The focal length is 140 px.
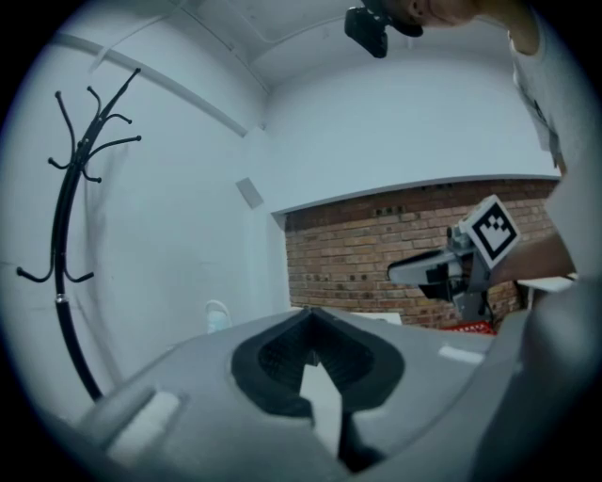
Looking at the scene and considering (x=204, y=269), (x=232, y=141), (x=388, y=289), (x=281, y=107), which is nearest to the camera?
(x=204, y=269)

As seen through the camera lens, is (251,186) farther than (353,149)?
Yes

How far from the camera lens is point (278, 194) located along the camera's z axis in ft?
3.286

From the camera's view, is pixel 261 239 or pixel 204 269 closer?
pixel 204 269

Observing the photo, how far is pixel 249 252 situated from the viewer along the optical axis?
971 mm

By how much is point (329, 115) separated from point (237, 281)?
4.511ft

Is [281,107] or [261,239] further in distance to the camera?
[281,107]

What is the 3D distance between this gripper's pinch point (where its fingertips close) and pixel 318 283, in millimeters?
906

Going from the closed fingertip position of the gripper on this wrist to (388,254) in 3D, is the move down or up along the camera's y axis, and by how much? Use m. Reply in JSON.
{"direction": "down", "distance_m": 0.051}

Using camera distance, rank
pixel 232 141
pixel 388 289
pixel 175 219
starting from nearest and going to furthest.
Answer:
pixel 175 219 → pixel 388 289 → pixel 232 141

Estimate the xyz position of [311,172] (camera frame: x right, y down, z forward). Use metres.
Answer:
(0.039, -0.435, 0.899)

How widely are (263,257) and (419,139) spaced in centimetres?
125.6

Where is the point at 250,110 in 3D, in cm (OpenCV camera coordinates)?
(-51.6, -118.5, 100.6)

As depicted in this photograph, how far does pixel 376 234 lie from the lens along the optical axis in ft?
2.721

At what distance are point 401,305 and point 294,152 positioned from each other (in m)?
1.276

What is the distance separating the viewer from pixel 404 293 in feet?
2.342

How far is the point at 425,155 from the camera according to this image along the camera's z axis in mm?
596

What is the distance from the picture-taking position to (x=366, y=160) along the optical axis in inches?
29.46

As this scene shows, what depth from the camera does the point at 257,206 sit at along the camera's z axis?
39.89 inches

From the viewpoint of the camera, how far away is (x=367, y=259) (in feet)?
2.758

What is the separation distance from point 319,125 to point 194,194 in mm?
979

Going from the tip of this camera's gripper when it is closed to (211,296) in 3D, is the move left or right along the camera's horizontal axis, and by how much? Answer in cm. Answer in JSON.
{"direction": "left", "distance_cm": 54.1}

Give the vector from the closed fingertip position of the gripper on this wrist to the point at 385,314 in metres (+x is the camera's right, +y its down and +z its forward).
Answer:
(0.360, 0.308, 0.452)

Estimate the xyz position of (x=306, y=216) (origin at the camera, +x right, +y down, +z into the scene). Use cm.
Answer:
(0.1, -15.7, 106.6)

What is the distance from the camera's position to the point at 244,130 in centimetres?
95.9

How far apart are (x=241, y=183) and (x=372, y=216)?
921mm

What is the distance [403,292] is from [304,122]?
1.421 meters
